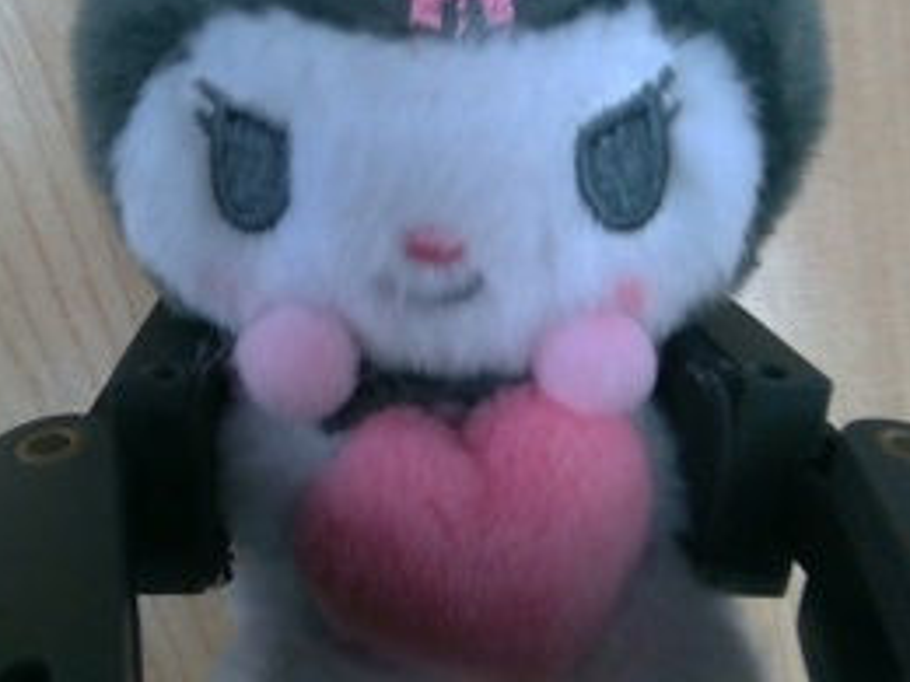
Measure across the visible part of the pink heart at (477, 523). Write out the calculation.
True size: about 2.9 cm
Endpoints: (322, 471), (627, 573)
Size in the image = sqrt((627 - 322)^2 + (573 - 471)^2) = 322 px
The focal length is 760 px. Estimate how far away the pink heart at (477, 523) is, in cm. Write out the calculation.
Depth = focal length * true size / size in the image = 760 * 2.9 / 322 = 6.8 cm
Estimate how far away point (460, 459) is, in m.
0.071
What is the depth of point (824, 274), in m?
0.115
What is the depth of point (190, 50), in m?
0.069
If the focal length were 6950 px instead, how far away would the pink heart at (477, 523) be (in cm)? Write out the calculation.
Depth = focal length * true size / size in the image = 6950 * 2.9 / 322 = 62.6 cm
